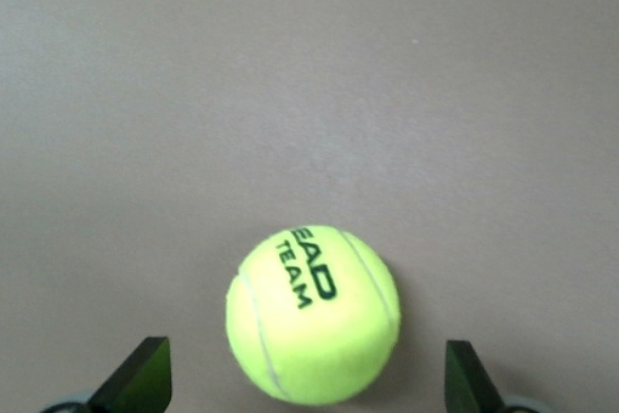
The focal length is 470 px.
What's the image-vertical offset of the yellow-green tennis ball from the gripper's line in the wrist camera? -> Up 0.016 m
Question for the scene: gripper goes 0.02 m ahead in its facing direction — is the yellow-green tennis ball still beyond it? -> No
